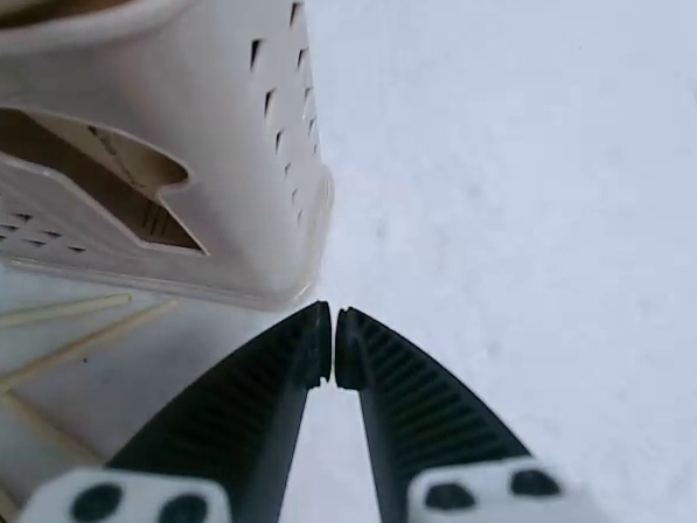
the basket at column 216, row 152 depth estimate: 11 centimeters
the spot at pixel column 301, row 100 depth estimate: 15 centimeters
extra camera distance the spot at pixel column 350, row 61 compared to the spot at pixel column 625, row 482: 6 centimeters
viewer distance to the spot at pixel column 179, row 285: 22 centimeters
